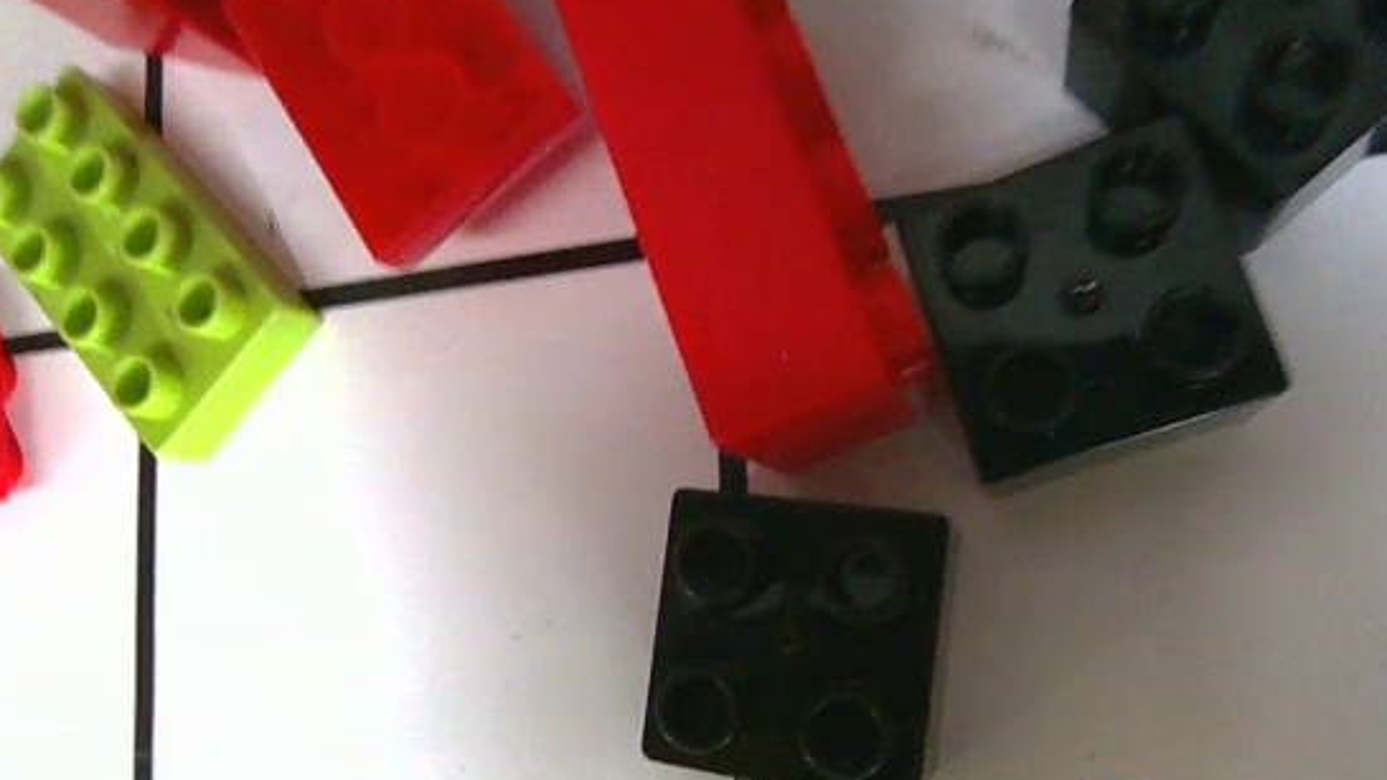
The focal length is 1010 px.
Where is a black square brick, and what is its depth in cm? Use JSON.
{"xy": [798, 646], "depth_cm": 11.0}
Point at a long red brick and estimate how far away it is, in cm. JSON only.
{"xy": [730, 194], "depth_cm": 10.4}
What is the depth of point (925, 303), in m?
0.109
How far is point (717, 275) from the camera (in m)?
0.104
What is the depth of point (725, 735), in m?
0.108
